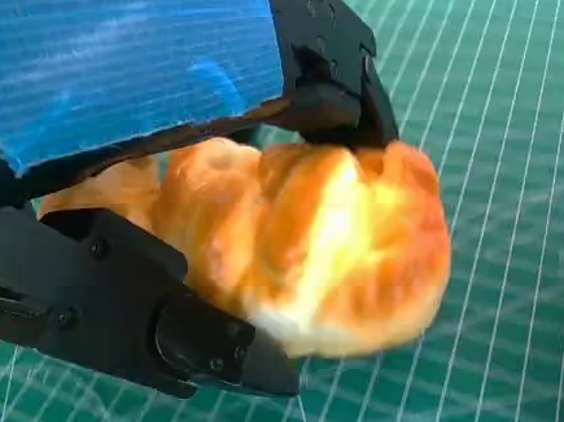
Which is at a greater distance from the camera, the point at x=101, y=403 or the bread at x=310, y=246?
point at x=101, y=403

I want to know how far the point at x=523, y=146 is from the camera. Report lengths in inches. Digits only.
7.5

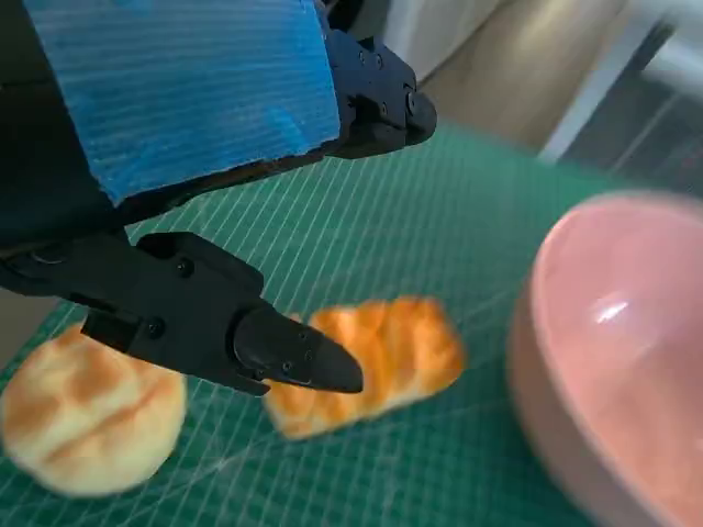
Which is at a greater distance from the camera, the bowl at x=615, y=363 or the bun at x=91, y=407?
bowl

I want to know how far the point at x=495, y=441 is from the camera. Report lengths in inches. Digits only.
9.8

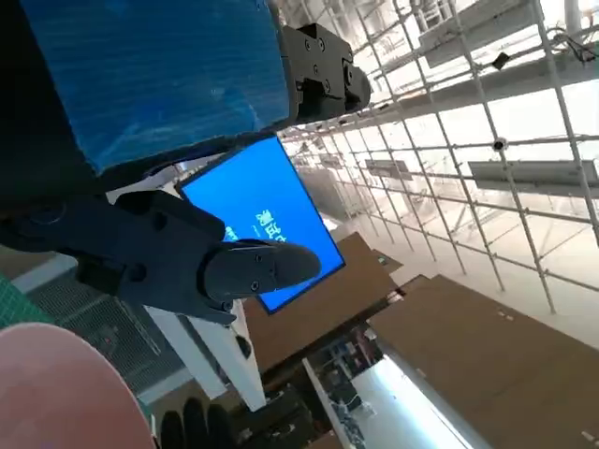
I want to know how far the blue screen at x=263, y=224 is from the camera. Report lengths in inches. Digits only.
47.9

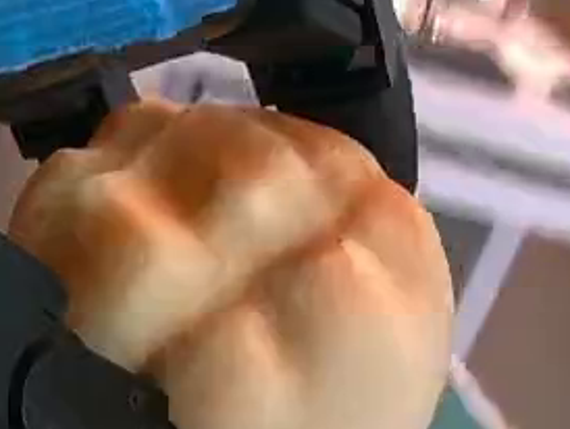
I want to know how far the bread at x=261, y=319 is from the camera. Report lengths in inches. Digits only.
4.6

